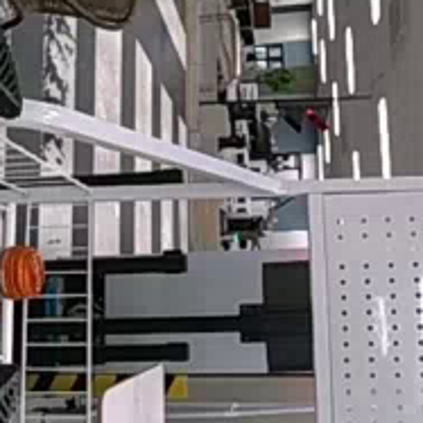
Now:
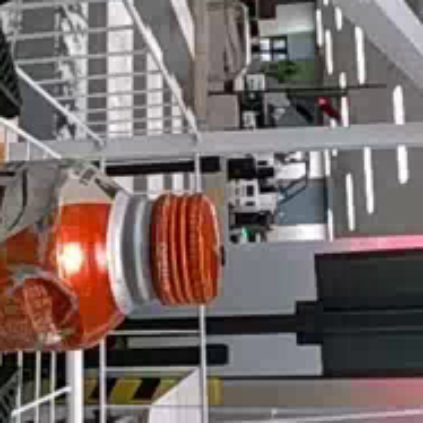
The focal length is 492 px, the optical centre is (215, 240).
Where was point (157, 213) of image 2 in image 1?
[1, 257]
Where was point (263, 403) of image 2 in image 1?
[225, 398]
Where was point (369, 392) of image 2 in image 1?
hidden
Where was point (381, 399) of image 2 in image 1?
hidden
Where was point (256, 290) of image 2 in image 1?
[223, 294]
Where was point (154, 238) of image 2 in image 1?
out of view
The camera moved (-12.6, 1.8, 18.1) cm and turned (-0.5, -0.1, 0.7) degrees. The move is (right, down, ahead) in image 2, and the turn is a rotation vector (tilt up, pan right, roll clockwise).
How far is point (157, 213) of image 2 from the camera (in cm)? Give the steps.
Match in image 1: (1, 257)
Lens distortion: small
Without the rotation = (1, 257) rotated by (0.5, 0.1, -0.7) degrees = (2, 255)
Disparity in x = 2 - 157 = -155 px
Pixels from centre = 2 - 215 = -213 px
Depth = (focal length × move right - pixels from centre × move ahead) / disparity = (492 × (-12.6) - (-213) × 18.1) / (-155) = (-6199.2 - (-3855.3)) / (-155) = -2343.9 / (-155) = 15.1 cm
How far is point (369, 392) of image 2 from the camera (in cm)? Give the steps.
Match in image 1: hidden, so can't triangulate
Estimated depth ≈ 187.6 cm
